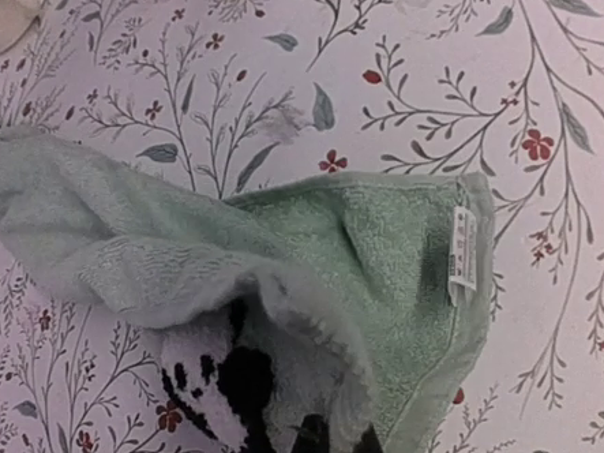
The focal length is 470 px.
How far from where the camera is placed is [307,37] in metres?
0.27

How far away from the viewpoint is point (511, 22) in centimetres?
21.9

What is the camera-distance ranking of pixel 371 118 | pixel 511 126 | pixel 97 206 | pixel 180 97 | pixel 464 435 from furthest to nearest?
pixel 180 97
pixel 97 206
pixel 371 118
pixel 511 126
pixel 464 435

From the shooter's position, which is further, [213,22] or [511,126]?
[213,22]

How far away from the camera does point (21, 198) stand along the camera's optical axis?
31.6 centimetres

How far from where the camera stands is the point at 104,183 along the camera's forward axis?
0.28 m

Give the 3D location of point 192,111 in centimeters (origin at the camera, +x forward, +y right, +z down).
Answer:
(28.5, -7.0, -7.2)

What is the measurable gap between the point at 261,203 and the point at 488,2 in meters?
0.17

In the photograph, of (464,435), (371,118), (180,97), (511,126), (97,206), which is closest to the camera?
(464,435)

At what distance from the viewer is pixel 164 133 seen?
289 millimetres

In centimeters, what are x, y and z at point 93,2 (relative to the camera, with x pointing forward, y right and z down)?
(37.7, -20.2, -20.8)

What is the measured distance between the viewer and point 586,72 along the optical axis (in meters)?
0.20

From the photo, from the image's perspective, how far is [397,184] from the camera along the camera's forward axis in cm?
21.5

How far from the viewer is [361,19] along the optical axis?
0.26 meters

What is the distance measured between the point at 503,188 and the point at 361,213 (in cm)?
6.8

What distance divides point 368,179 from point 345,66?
74 mm

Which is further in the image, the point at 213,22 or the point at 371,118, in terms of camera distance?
the point at 213,22

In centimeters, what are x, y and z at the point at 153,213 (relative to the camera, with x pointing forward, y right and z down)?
(25.8, -8.5, -0.7)

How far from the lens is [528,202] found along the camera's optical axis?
0.20 m

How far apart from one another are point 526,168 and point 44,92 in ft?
1.27

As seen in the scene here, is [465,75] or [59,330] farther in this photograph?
[59,330]

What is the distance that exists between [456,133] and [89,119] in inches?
10.45

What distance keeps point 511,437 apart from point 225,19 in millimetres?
302
